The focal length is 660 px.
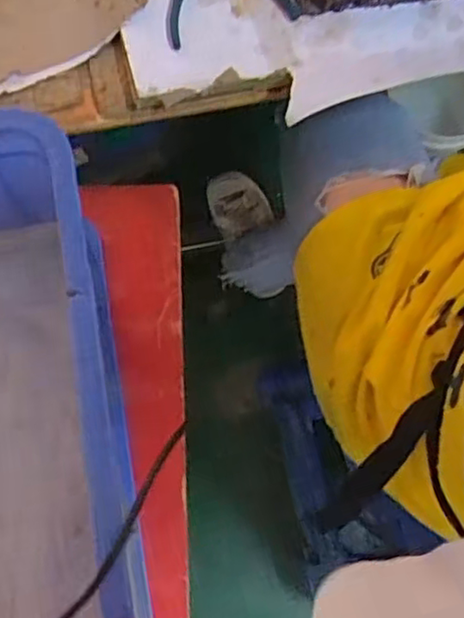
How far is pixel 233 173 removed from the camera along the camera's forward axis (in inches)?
49.18

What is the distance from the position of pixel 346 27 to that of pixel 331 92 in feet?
0.311

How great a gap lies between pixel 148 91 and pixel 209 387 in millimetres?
794

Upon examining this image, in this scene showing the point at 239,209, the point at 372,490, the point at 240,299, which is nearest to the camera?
the point at 372,490

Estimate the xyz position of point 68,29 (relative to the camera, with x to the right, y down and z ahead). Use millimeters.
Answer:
(-170, -291, 659)

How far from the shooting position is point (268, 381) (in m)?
1.315

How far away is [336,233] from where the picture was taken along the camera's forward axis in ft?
2.032

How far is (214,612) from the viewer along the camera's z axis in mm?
1220

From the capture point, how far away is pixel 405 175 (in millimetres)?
628

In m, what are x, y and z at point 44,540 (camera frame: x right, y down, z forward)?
(-0.156, 0.189, 0.566)

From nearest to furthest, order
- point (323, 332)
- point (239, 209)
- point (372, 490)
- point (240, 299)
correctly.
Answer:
point (372, 490) → point (323, 332) → point (239, 209) → point (240, 299)

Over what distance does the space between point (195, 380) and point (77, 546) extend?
758 mm

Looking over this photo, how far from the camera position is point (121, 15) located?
0.624 metres

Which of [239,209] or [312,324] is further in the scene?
[239,209]

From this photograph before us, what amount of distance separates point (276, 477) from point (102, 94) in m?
0.871

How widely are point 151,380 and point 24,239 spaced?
183mm

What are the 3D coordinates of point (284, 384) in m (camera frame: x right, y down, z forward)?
(0.100, 0.142, 1.309)

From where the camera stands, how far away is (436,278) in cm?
53.3

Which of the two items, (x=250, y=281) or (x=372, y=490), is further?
(x=250, y=281)

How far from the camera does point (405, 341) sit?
1.717ft

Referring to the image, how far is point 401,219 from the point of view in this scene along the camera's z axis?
1.938 ft

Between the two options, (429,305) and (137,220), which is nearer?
(429,305)

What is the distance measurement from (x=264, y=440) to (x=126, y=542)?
35.94 inches
